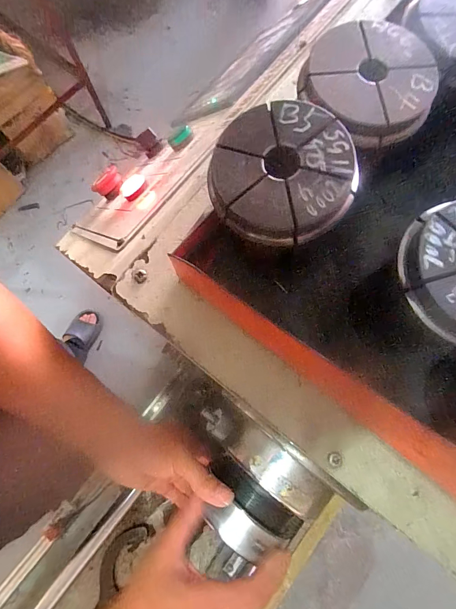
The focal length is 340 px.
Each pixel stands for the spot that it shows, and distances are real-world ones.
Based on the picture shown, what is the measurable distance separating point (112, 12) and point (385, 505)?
232.1cm

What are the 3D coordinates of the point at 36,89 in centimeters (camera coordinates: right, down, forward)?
(-69.9, -78.4, 124.0)

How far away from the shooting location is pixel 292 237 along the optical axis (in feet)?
0.530

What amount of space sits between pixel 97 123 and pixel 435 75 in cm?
174.3

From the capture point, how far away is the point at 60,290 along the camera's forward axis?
4.784 feet

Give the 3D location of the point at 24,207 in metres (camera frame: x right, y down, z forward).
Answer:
(-0.906, -0.433, 1.511)

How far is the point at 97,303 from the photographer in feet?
4.690

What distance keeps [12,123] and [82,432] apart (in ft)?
4.721

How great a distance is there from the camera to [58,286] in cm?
146.0

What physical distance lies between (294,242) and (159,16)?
87.01 inches

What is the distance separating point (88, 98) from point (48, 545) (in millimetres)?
1696

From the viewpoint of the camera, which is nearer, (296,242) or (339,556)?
(296,242)

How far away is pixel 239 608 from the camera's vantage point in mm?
328

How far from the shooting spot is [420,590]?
1074mm

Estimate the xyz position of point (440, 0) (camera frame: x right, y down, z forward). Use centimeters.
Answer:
(11.6, -16.6, 18.5)

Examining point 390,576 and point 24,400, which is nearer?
point 24,400

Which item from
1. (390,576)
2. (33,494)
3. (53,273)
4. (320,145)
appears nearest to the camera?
(320,145)

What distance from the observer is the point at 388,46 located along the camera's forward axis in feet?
0.579

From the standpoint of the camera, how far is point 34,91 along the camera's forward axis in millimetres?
1238

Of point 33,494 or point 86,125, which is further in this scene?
point 86,125

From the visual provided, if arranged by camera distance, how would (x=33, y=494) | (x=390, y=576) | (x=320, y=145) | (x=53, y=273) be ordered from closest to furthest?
(x=320, y=145) → (x=33, y=494) → (x=390, y=576) → (x=53, y=273)

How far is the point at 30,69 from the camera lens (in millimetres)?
1181

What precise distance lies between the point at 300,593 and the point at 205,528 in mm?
1190
